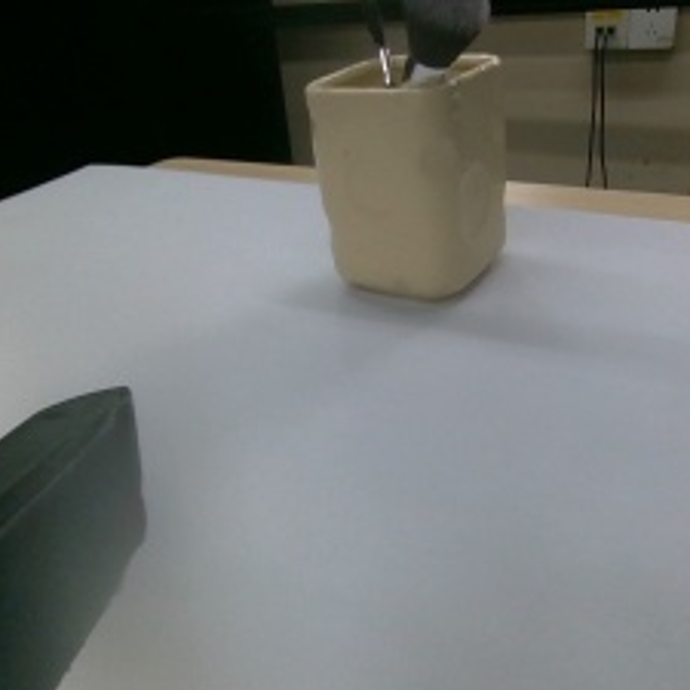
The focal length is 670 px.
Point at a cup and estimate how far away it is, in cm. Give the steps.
Pixel: (406, 139)
Edges: (404, 88), (417, 296)
Size in the image = sqrt((417 - 404)**2 + (296 - 88)**2) = 208 px
Real size ~ 10.2 cm
Distance = focal length * real size / size in the image = 670 * 10.2 / 208 = 32.9 cm
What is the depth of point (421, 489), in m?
0.238
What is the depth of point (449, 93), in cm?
29.3
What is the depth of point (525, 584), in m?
0.199
